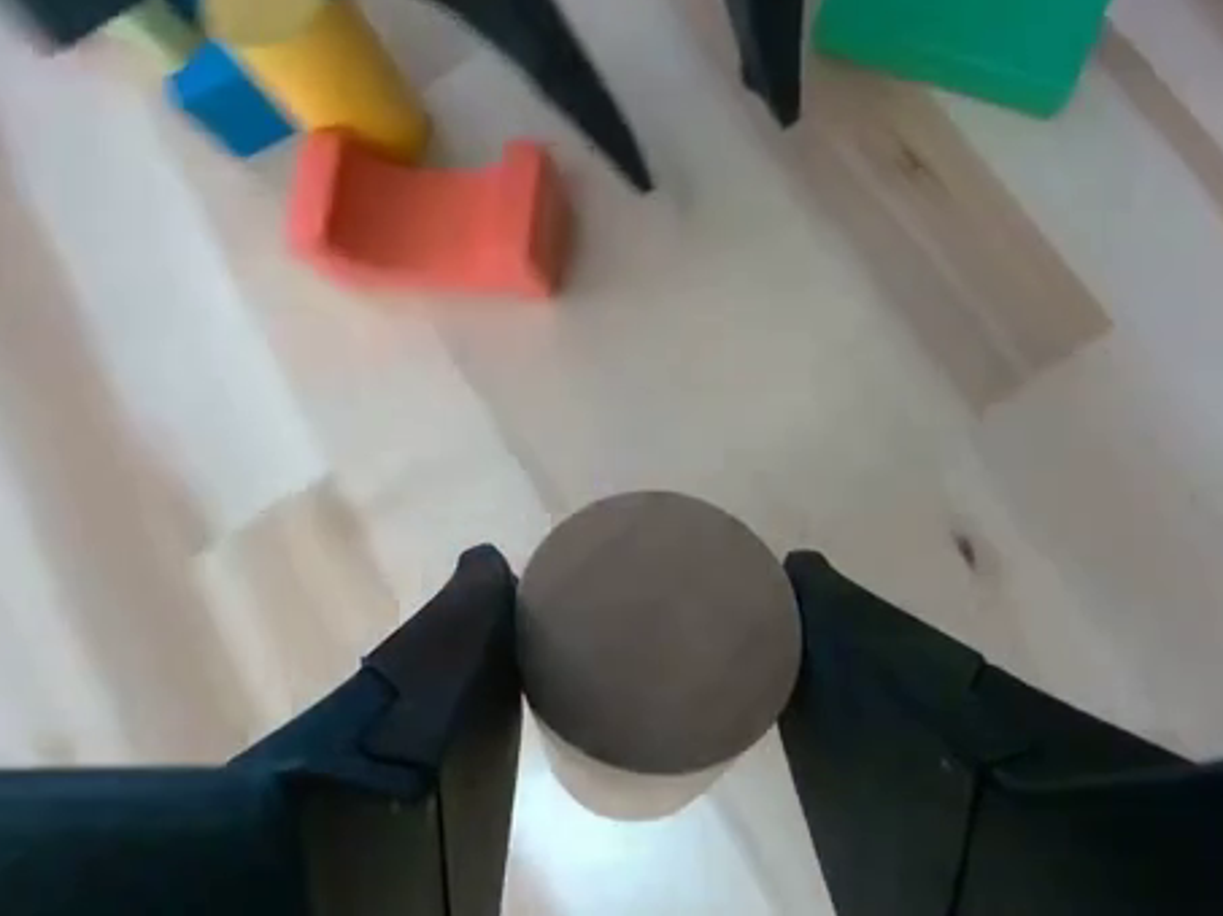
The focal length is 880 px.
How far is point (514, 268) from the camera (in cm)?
20.0
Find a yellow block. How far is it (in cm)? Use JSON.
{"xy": [325, 71], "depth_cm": 19.2}
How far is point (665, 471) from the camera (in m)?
0.209
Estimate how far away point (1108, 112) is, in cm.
20.3
